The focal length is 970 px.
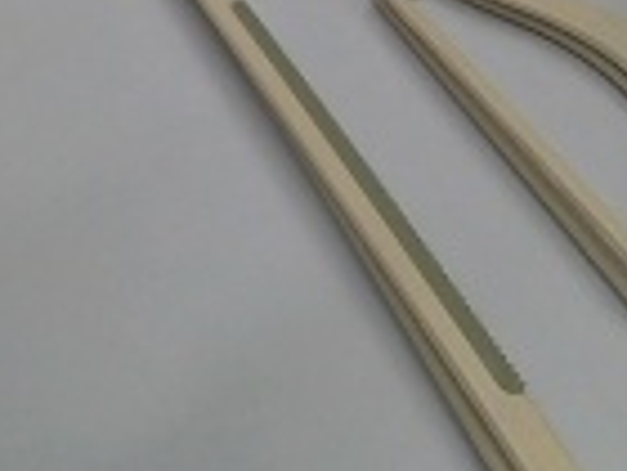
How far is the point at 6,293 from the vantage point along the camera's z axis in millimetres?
234

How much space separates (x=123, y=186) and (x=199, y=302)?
4.3 cm

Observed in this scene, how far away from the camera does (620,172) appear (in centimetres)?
28.1

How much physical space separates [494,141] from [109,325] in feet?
0.404

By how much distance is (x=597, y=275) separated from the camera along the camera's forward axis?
0.256 m

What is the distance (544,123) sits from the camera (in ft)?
0.957

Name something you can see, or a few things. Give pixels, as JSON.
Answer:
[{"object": "hanger", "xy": [566, 33]}]

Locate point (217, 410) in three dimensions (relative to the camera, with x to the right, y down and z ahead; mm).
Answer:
(-22, 38, 221)

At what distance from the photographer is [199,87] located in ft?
0.942

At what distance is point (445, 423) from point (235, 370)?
0.160 feet

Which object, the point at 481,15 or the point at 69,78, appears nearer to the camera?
the point at 69,78

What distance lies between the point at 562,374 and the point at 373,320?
1.79 inches

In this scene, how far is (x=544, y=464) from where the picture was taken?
0.714 ft

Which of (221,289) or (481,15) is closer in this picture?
(221,289)

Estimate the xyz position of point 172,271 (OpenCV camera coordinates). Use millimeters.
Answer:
(-35, 8, 243)

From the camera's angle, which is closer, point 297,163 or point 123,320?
point 123,320

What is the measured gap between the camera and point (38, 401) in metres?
0.217

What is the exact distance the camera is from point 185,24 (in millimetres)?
305
